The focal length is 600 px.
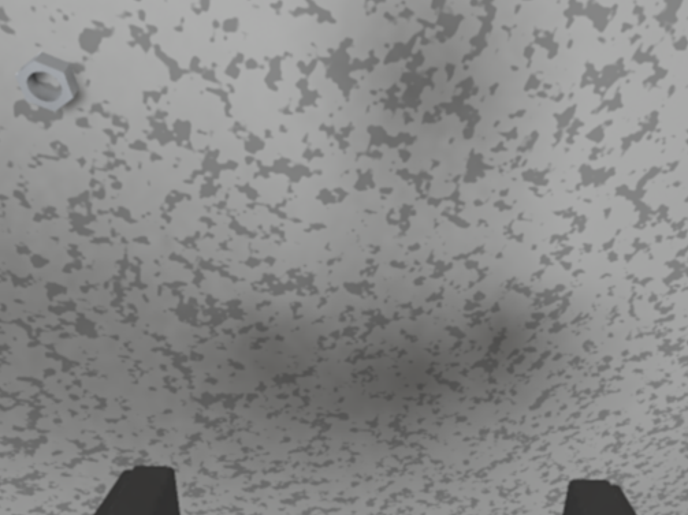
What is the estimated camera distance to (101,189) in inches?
7.96

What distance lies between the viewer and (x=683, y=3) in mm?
173

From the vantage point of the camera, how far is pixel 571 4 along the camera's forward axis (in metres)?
0.17

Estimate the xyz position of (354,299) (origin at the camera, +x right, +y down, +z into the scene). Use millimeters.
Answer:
(5, 17, 243)

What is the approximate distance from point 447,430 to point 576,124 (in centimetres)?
17.8

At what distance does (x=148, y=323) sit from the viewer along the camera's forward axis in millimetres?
243

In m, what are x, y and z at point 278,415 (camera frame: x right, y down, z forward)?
(-0.031, 0.077, 0.290)

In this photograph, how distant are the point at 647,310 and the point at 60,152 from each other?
0.789 ft

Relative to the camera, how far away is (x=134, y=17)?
16.8 centimetres

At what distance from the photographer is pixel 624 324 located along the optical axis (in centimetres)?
26.5

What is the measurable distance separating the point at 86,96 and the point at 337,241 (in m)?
0.09

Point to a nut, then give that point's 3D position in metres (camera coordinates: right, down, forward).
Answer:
(40, 92), at (-0.086, -0.047, 0.177)

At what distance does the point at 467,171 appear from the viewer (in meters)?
0.21

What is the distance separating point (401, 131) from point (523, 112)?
0.132 ft

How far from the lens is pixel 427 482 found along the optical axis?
0.34m
